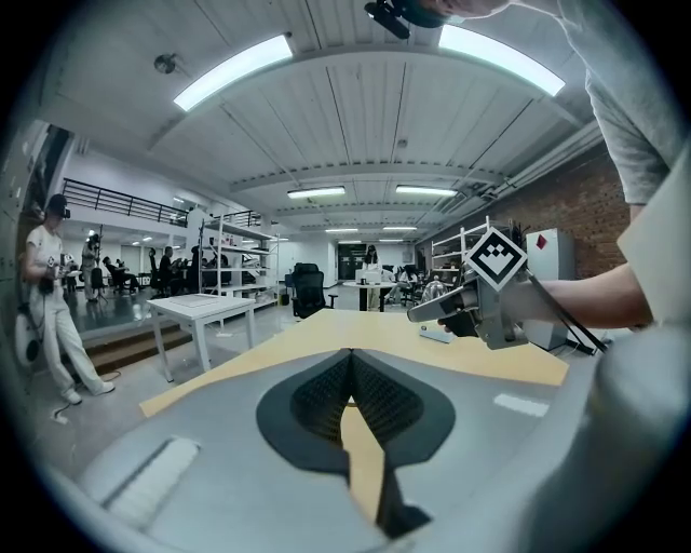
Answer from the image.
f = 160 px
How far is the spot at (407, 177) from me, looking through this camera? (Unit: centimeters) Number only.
287.6
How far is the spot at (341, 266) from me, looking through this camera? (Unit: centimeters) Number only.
523.6
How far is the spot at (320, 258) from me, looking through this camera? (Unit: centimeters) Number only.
503.0
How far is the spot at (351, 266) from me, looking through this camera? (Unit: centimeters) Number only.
522.3
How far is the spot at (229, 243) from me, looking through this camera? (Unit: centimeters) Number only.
264.7
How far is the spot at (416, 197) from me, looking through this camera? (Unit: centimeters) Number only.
373.2
